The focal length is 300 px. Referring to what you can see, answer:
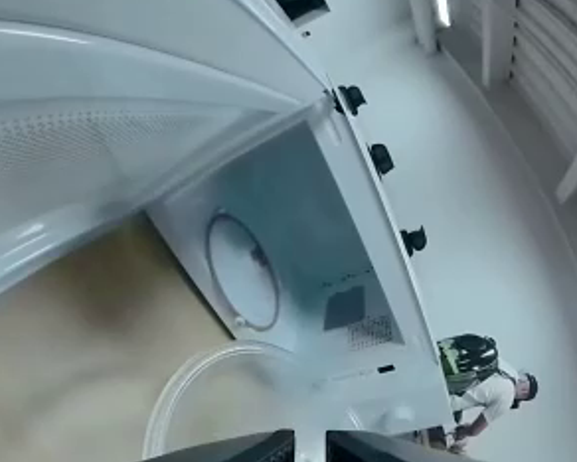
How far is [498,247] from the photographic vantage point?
8.582ft

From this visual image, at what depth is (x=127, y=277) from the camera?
30.2 cm

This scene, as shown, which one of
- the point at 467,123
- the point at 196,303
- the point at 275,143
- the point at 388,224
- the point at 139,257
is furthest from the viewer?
the point at 467,123

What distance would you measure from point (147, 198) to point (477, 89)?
13.743 feet

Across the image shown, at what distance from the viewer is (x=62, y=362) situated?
0.667ft

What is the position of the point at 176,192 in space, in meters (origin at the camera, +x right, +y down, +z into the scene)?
(-0.121, -0.044, 0.324)

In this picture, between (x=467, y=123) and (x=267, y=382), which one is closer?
(x=267, y=382)

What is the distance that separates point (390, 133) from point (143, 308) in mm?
3873

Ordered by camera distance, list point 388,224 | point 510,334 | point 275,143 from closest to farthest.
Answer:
point 388,224 → point 275,143 → point 510,334

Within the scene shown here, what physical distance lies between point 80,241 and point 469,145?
380.0cm

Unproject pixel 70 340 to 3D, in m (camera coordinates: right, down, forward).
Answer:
(-0.191, 0.087, 0.218)

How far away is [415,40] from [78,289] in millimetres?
5168

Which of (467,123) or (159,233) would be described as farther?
(467,123)

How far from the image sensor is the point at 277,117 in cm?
23.7

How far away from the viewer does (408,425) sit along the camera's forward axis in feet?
1.106

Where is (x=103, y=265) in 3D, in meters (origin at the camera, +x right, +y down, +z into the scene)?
(-0.189, 0.030, 0.282)

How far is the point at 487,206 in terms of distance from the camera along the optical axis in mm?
2812

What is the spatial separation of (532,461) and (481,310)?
5.216 feet

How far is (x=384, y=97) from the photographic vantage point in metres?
3.861

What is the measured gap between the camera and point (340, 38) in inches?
167.62

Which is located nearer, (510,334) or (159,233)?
(159,233)

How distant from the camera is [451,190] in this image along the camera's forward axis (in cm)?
305.5

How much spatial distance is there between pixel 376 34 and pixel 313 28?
3.167 ft
